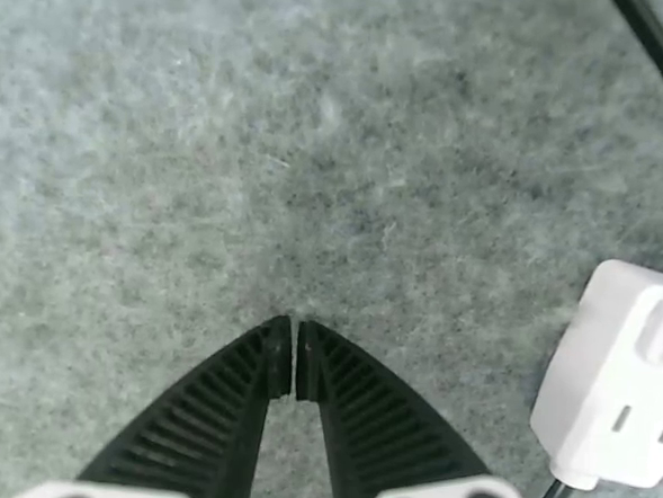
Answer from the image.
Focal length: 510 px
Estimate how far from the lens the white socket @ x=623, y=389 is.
11.2 centimeters
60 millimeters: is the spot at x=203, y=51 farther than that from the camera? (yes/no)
Yes
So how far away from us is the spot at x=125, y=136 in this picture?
11.2 centimeters
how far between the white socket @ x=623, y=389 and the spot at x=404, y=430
5.5 centimeters
